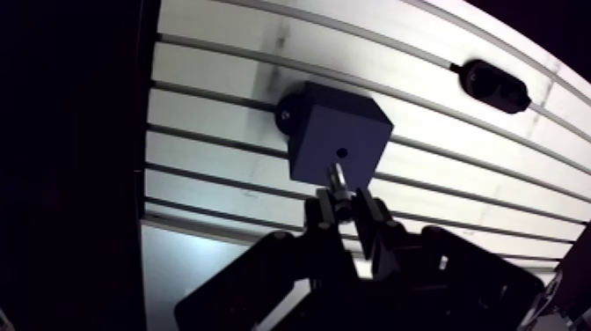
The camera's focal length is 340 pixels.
- Tell me the distance from the viewpoint to the dark blue block near column 327, row 132. [cm] Reply in plain English.
- 28.2 centimetres.
- Going by depth from the camera, is the spot at pixel column 293, row 172 the nearer one relative to the spot at pixel column 506, row 244?
- yes
- In this picture, how far from the camera is the slotted aluminium table near column 221, row 106 in cm? Reply in plain English.
- Around 34.0 centimetres.
- How far are the slotted aluminium table near column 221, row 106 and the black oval holder near column 497, row 86 from each other in cm? Reply in plain English.
- Approximately 29.2 centimetres.
- Could you estimate how far the black oval holder near column 497, row 86 is from the camera in cm? Reply in plain English.
- 29.4 centimetres, roughly.
- depth of the spot at pixel column 223, row 200
[cm] Reply in plain English.
- Around 40.2 centimetres.
- Need the farther of the spot at pixel column 367, row 125 and the spot at pixel column 373, row 188 from the camera. Reply in plain English.
- The spot at pixel column 373, row 188 is farther.
